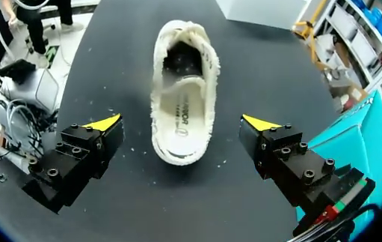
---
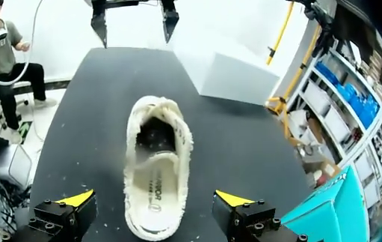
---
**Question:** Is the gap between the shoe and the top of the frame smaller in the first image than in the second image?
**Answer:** yes

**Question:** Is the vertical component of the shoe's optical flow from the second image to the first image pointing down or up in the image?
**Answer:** up

